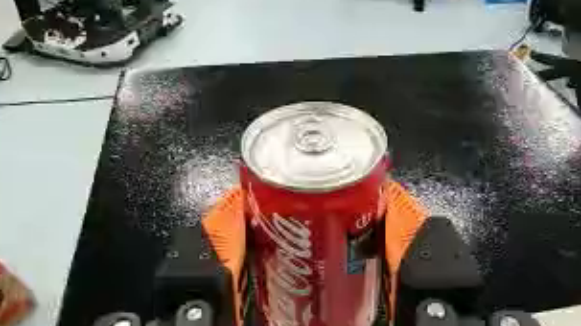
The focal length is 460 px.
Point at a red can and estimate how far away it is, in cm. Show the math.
Pixel: (313, 259)
Edge pixels: (252, 231), (374, 231)
Apparent span = 374 - 252 = 122 px
Real span ≈ 4.5 cm
Distance = focal length × real span / apparent span = 460 × 4.5 / 122 = 17.0 cm
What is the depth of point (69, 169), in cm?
149.8
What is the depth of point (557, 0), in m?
1.790
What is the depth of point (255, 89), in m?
0.484
